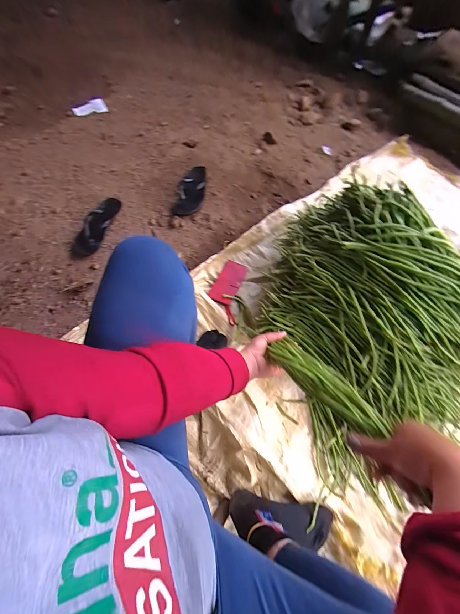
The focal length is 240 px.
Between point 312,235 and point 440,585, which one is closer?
point 440,585

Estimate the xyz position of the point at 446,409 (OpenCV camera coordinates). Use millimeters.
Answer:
(517, 245, 584)

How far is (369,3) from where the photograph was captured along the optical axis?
136.4 centimetres

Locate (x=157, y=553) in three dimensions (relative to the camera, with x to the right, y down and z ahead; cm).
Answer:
(-6.3, 21.5, 21.3)

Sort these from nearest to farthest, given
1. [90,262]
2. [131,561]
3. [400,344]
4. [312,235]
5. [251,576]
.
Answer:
[131,561] < [251,576] < [400,344] < [312,235] < [90,262]

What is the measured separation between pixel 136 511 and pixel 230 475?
18.15 inches

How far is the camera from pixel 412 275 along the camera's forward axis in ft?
1.798

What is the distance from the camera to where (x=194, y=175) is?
103.0 cm

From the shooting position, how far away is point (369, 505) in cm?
56.8

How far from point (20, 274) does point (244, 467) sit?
3.163ft

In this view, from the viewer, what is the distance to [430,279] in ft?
1.747

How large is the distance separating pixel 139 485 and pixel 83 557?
0.061m

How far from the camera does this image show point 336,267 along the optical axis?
2.053ft

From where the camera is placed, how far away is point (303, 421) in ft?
2.140

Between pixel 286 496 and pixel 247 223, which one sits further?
pixel 247 223

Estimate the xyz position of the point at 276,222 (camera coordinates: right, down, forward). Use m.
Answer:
(0.172, -0.311, 0.897)

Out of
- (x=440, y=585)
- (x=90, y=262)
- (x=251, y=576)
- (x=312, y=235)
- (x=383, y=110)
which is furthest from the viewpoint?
(x=383, y=110)

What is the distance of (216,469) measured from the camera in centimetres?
61.4

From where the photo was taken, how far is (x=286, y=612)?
1.025 feet

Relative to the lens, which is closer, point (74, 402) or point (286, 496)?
point (74, 402)

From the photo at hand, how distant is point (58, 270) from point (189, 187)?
57.7cm

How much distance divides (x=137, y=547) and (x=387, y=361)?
0.587m

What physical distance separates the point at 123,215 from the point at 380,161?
1105 millimetres
